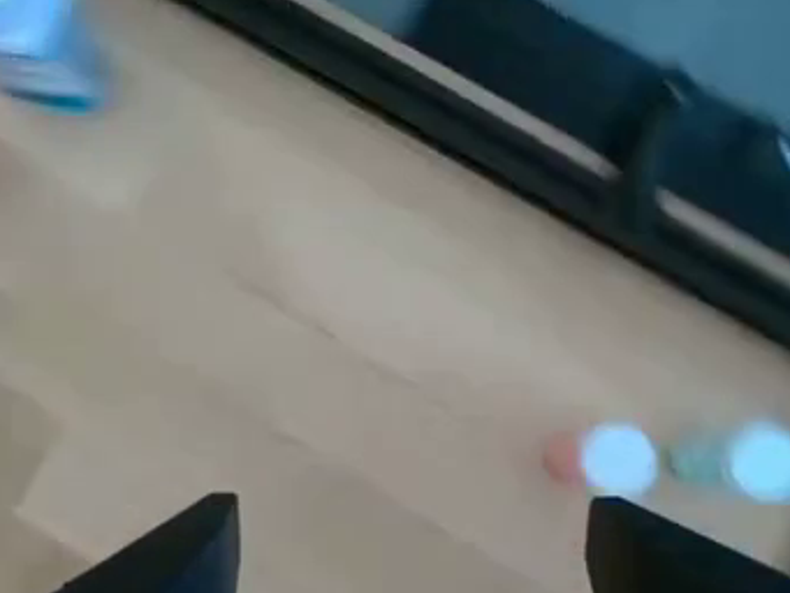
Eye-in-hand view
**Scanning the gripper right-to-left across the camera view, does it line up with the white bottle at [17, 28] after or before crossing where it is now?**
After

**Does the white bottle at [17, 28] fall inside the right half of the frame?**
No

